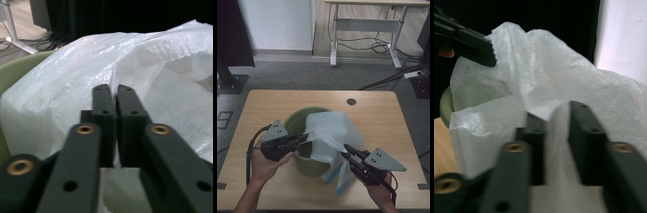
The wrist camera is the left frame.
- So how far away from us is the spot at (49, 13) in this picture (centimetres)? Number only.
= 172.1
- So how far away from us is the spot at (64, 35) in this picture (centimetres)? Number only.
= 187.1
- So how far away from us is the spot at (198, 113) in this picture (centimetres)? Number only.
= 14.1
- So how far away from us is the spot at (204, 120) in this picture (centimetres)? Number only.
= 13.9
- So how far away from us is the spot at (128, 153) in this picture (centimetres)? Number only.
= 8.6
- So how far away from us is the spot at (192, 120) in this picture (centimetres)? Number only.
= 13.8
